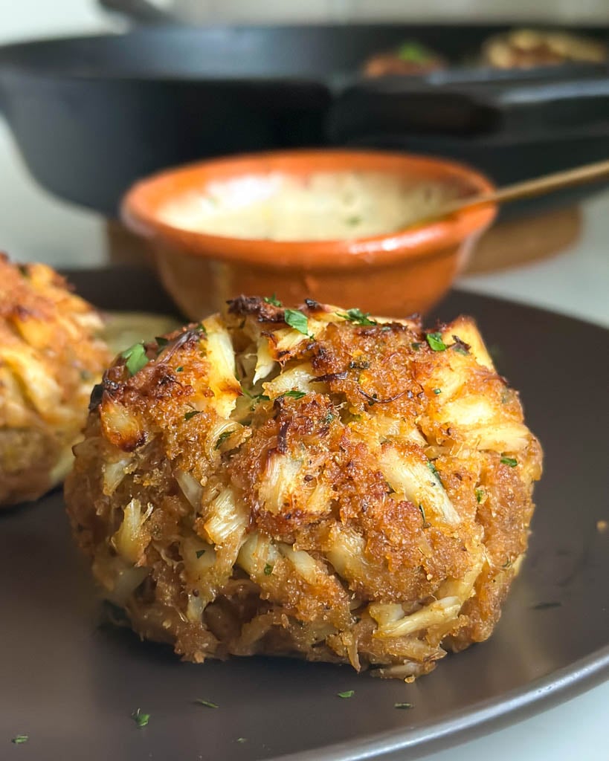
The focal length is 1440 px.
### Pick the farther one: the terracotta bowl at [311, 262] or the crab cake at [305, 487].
the terracotta bowl

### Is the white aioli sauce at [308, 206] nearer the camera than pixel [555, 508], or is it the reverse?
pixel [555, 508]

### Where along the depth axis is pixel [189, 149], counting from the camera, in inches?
about 18.7 in

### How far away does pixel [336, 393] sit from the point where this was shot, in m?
about 0.283 m

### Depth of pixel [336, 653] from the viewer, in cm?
about 27.4 cm

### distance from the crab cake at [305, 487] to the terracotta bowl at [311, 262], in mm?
about 116 mm

